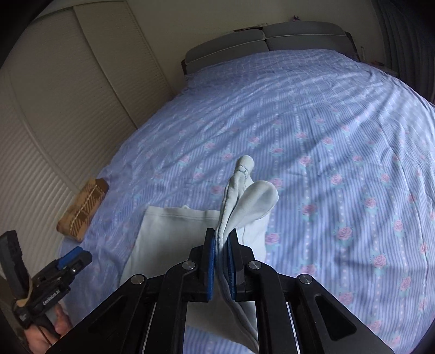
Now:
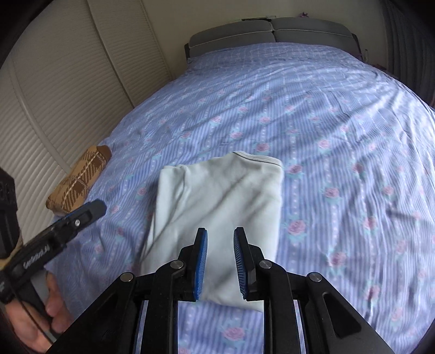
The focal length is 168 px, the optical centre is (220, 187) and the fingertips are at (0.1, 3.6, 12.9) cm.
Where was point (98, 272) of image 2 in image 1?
[96, 287]
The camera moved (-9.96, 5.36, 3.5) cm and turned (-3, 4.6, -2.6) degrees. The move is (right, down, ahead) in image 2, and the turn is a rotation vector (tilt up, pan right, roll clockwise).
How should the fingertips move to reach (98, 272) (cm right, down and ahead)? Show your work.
In image 1: (96, 287)
Lens distortion: too large to triangulate
Depth ~ 20.1 cm
Right of the camera ~ -20.5 cm
Down from the camera ~ 14.3 cm
Offset = (right, down, depth) - fingertips = (-20.5, 14.3, 20.1) - (0.1, 3.6, 12.9) = (-20.6, 10.7, 7.2) cm
Would closing now pinch that exact spot? no
